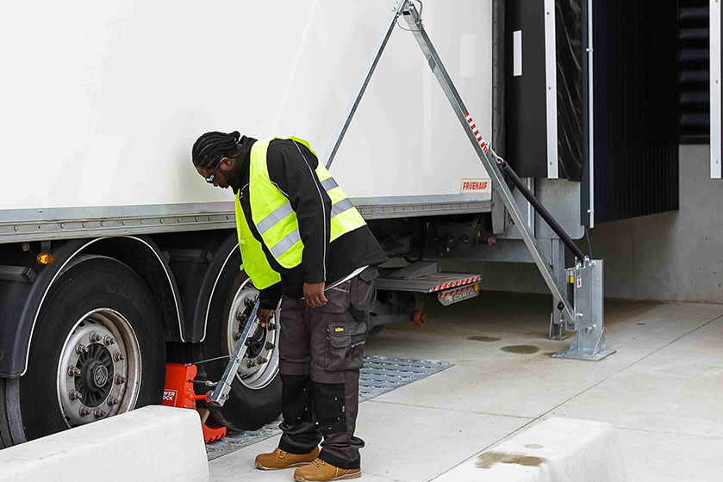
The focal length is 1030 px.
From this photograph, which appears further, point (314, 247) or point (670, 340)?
point (670, 340)

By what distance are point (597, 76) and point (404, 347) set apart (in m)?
2.70

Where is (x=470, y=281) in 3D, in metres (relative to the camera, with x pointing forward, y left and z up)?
(8.08, -0.86, -0.32)

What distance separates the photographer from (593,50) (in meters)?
8.09

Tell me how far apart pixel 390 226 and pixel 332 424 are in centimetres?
311

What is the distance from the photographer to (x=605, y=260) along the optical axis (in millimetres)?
11067

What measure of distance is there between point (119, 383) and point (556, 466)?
7.09 ft

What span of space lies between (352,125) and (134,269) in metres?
1.62

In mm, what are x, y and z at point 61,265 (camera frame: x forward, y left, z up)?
(4346, 1257, -103)

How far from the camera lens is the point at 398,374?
7.07 meters

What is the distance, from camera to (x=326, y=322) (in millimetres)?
4629

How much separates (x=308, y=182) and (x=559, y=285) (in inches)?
155

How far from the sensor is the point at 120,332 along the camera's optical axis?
483 centimetres

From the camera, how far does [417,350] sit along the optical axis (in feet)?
26.5

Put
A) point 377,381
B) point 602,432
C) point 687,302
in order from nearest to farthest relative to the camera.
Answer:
point 602,432 < point 377,381 < point 687,302

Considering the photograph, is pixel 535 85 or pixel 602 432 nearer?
pixel 602 432

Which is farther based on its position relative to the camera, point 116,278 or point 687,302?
point 687,302

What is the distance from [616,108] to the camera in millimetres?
8710

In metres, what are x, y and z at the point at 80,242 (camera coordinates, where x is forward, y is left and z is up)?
(4.46, 1.21, -0.01)

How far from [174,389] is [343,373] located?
1028 mm

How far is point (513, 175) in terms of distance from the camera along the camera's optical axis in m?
7.28

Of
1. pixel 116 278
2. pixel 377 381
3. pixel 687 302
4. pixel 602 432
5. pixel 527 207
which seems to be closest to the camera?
pixel 602 432

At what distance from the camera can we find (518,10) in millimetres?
7881
